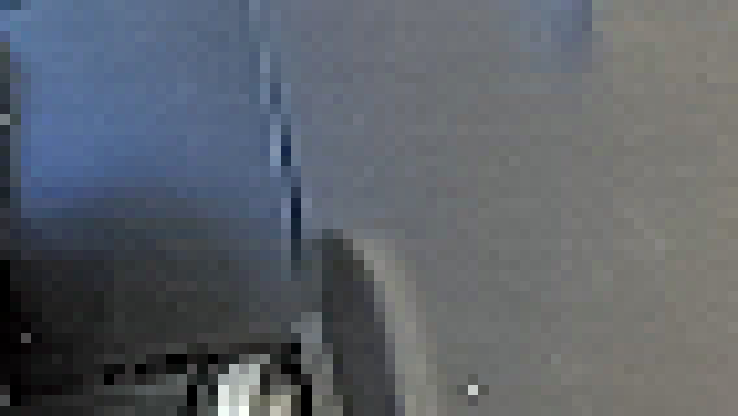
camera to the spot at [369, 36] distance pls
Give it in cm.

The depth is 43 cm.

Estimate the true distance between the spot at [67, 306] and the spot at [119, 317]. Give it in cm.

It's about 3 cm.

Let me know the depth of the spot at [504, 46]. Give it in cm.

Looks like 42 cm.

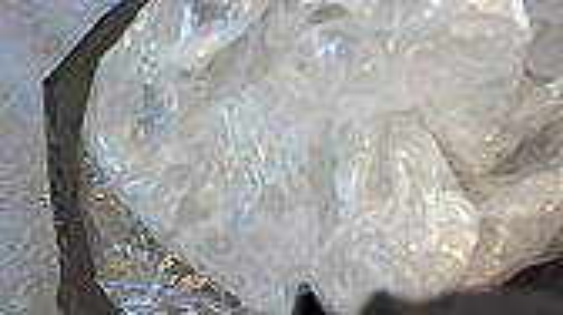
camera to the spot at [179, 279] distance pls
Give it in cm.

The depth is 15 cm.

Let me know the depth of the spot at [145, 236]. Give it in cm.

Looks like 15 cm.

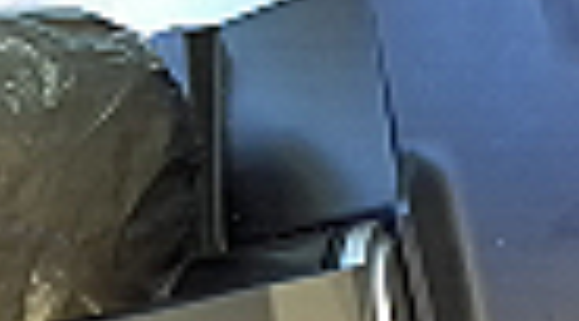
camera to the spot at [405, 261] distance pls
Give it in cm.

The depth is 38 cm.

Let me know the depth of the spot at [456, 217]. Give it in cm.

Looks like 40 cm.

